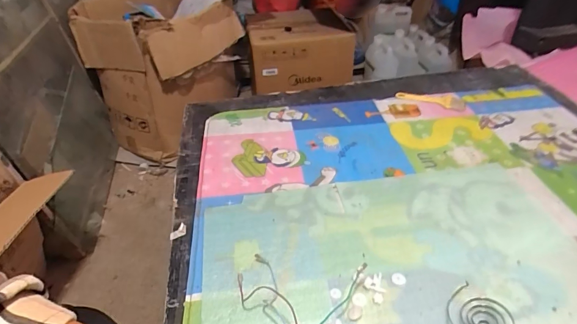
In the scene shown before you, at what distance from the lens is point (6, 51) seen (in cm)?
81.7

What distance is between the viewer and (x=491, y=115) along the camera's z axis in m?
0.883

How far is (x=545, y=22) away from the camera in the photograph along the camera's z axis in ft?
4.083

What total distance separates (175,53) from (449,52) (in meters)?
1.021

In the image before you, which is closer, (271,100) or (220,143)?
(220,143)

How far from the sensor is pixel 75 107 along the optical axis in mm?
1128

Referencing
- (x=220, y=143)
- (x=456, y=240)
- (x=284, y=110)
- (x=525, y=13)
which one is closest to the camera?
(x=456, y=240)

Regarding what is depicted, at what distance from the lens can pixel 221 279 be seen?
561mm

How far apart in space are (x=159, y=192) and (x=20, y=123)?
417 mm

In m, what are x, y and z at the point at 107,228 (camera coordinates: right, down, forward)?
(-0.521, 0.191, 1.062)

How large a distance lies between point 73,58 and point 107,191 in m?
0.415

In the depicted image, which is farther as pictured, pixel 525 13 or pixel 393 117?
pixel 525 13

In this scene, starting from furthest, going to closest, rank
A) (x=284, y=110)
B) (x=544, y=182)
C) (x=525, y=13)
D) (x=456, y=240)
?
1. (x=525, y=13)
2. (x=284, y=110)
3. (x=544, y=182)
4. (x=456, y=240)

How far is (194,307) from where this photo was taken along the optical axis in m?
0.531

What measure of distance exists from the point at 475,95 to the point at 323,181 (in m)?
0.529

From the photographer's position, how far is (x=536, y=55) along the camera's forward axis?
127.4 centimetres

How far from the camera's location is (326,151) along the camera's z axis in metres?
0.816

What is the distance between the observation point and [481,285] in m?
0.538

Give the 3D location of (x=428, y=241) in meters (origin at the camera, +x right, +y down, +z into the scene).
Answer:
(0.230, 0.130, 0.605)

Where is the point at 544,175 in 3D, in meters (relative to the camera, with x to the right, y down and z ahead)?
(0.499, 0.027, 0.713)

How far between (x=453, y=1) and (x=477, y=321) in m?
1.317

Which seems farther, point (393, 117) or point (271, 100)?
point (271, 100)

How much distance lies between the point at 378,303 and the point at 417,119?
0.519m
